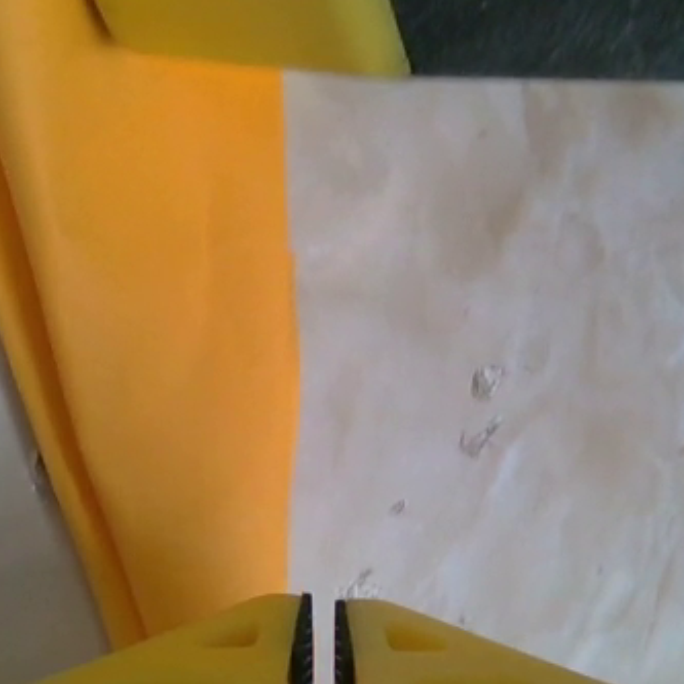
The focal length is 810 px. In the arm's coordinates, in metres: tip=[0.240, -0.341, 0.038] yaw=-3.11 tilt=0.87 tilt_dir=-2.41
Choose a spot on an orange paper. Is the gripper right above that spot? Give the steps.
Orange paper: pixel (148, 315)
Going straight down, the gripper lands at: (216, 599)
Gap right in the image ≈ -0.013 m
Gap up in the image ≈ 0.038 m
Image right, in the arm's axes = (cos(yaw), sin(yaw)) = (cos(-3.11), sin(-3.11)) = (-1.000, -0.032)
Image up, in the arm's axes = (-sin(yaw), cos(yaw)) = (0.032, -1.000)
Move = gap right × image right + gap up × image up = -0.013 × (-1.000, -0.032) + 0.038 × (0.032, -1.000) = (0.014, -0.038) m
New position = tip + move = (0.240, -0.341) + (0.014, -0.038) = (0.254, -0.379) m
Distance to move = √(0.014² + (-0.038)²) = 0.040 m
Lined up (within 0.02 m)? 0.040 ≥ 0.02, so no
